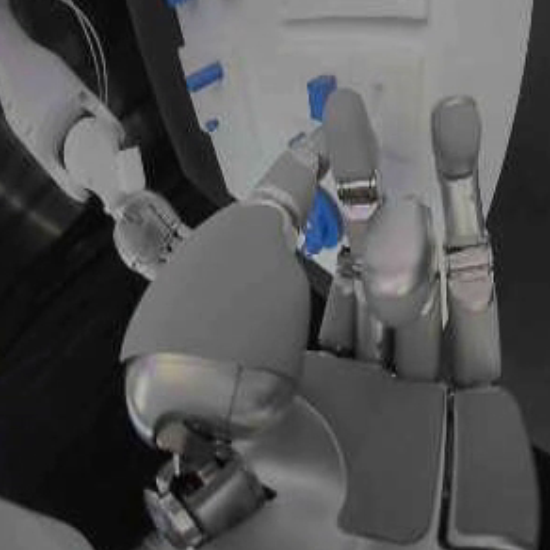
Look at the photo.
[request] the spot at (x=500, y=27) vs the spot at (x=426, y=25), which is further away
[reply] The spot at (x=426, y=25)
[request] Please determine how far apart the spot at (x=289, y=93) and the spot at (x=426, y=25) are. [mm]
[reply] Around 119 mm
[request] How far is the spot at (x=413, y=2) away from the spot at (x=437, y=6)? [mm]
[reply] Around 13 mm
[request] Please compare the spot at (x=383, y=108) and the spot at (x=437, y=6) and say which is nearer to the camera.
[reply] The spot at (x=437, y=6)
